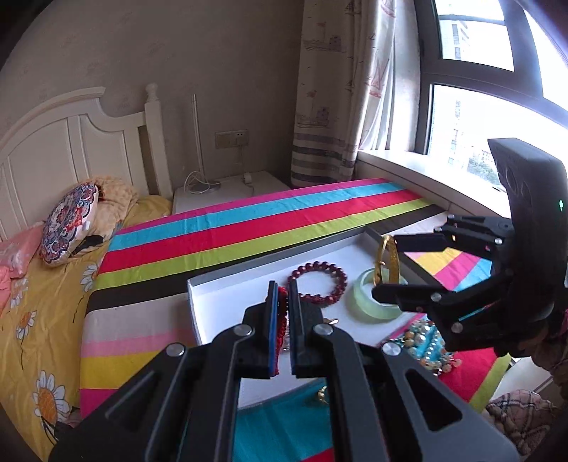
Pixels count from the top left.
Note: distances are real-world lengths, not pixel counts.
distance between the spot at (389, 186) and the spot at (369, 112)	301 millimeters
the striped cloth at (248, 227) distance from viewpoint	415 millimeters
